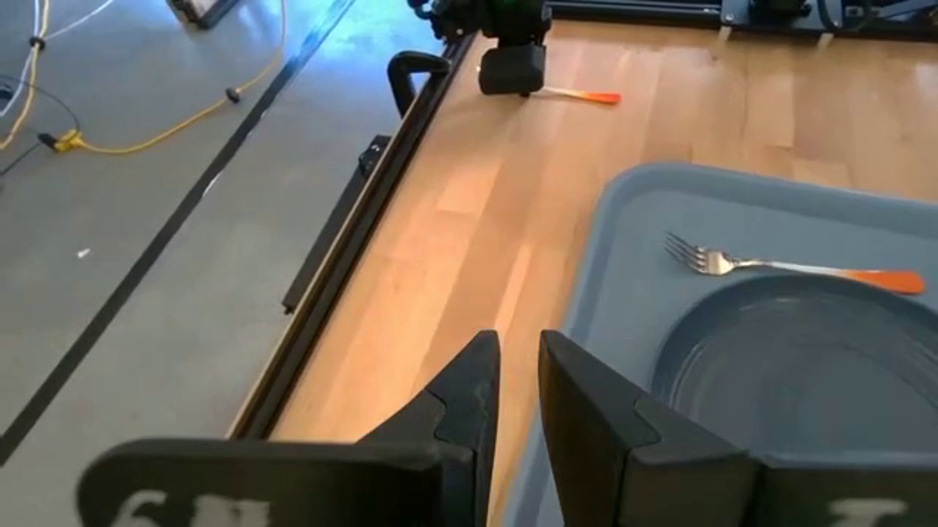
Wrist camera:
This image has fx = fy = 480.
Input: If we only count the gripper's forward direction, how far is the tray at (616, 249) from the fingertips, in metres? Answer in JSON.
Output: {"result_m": 0.33}
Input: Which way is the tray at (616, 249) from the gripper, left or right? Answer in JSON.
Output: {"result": "right"}
